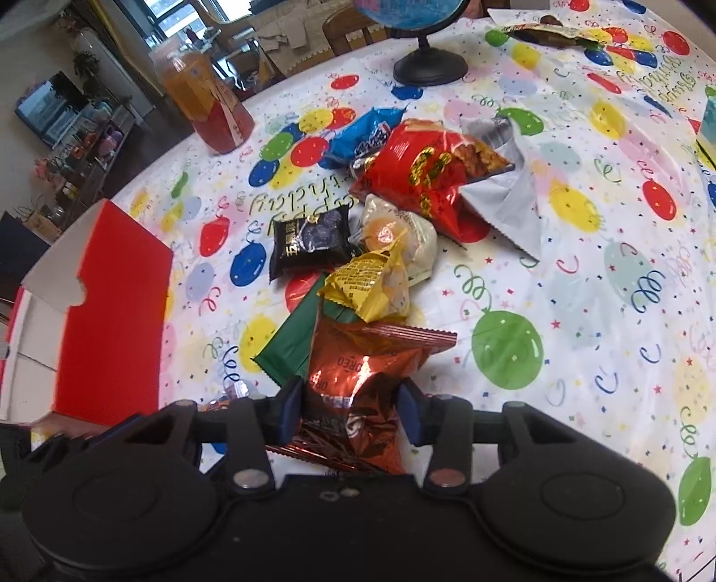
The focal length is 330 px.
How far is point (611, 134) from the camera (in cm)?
21.6
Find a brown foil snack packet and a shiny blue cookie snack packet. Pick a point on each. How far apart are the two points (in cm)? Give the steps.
Brown foil snack packet: pixel (359, 362), depth ≈ 13.4 cm
Shiny blue cookie snack packet: pixel (369, 132), depth ≈ 25.6 cm
Offset in the image plane ≈ 17.0 cm
Depth offset = 25.6 - 13.4 = 12.2 cm
Distance = √(offset in the image plane² + depth offset²) = √(17.0² + 12.2²) = 20.9 cm
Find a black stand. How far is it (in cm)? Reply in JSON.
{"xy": [426, 67], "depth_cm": 32.2}
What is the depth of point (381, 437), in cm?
13.2
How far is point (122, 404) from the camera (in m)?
0.221
